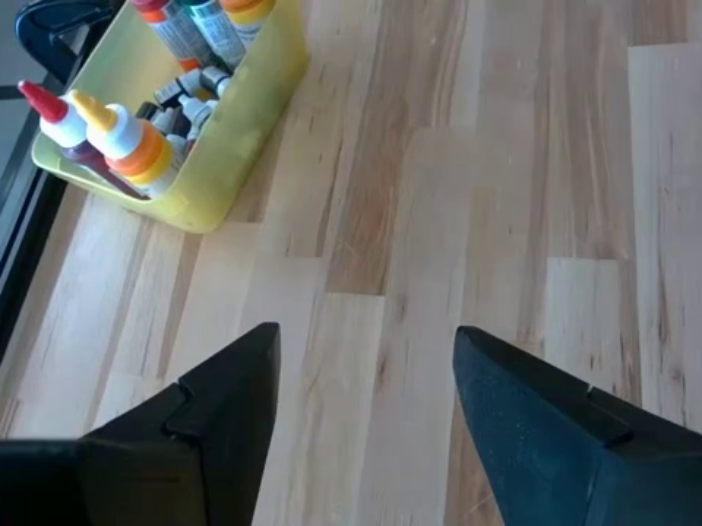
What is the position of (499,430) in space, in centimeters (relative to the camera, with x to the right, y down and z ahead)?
(2.6, 3.0, 8.5)

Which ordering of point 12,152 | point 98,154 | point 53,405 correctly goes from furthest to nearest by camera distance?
point 12,152
point 53,405
point 98,154

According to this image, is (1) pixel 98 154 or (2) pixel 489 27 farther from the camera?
(2) pixel 489 27

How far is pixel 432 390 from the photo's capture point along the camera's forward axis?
0.851 ft

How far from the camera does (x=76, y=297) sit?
34.0 centimetres

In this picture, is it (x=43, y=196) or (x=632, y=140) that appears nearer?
(x=632, y=140)

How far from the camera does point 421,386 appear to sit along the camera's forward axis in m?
0.262

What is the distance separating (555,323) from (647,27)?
206mm

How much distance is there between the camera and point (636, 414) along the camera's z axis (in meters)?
0.068

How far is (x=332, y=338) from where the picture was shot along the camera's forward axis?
28.3cm

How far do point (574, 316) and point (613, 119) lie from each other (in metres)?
0.127

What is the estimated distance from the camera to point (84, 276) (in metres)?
0.345

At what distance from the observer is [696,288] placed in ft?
0.811

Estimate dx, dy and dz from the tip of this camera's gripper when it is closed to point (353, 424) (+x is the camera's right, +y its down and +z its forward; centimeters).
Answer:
(-0.5, 7.0, 15.3)

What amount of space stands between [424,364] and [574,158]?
152 mm

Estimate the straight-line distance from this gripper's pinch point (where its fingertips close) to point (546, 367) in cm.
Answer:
3.8

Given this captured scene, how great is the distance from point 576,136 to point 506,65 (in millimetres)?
72

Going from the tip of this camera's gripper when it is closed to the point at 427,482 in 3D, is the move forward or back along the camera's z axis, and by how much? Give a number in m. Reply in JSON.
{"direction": "forward", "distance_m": 0.134}

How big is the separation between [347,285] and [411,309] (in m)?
0.042

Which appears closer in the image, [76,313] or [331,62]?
[76,313]

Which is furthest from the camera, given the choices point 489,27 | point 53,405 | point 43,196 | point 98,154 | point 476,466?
point 43,196

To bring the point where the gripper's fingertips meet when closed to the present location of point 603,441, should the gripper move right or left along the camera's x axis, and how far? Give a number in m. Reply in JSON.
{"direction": "right", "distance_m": 0.026}

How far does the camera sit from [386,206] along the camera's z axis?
0.306 m

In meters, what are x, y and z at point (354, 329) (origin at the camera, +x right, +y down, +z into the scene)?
(0.002, 0.040, 0.282)

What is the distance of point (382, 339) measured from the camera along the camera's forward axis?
276mm

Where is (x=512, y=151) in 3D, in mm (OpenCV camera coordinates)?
(100, -70, 299)

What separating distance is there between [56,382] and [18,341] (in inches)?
2.09
